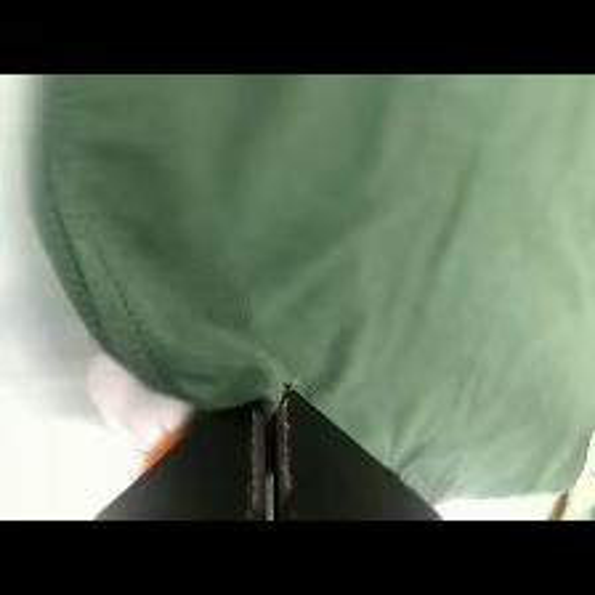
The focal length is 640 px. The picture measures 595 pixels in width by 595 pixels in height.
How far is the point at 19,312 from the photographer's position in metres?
0.142

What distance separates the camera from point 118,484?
7.24 inches

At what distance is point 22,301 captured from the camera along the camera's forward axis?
0.141 m

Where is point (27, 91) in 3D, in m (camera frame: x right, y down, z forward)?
(-0.049, -0.042, 0.125)

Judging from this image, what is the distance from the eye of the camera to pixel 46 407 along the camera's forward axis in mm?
157

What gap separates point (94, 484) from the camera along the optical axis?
178 mm

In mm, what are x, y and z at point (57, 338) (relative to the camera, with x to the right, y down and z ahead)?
(-52, 7, 151)

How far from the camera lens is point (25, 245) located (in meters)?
0.137

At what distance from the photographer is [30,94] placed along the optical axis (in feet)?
0.412

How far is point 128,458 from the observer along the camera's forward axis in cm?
18.2

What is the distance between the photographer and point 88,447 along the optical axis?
171 mm
